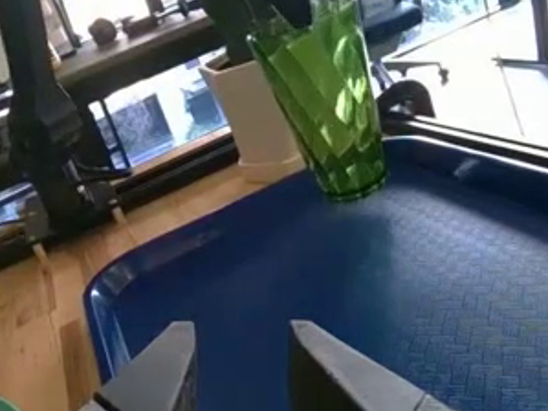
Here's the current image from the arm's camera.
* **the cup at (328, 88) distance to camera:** 0.511 meters
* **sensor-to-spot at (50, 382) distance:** 0.446 meters
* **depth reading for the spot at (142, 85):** 1.155 meters
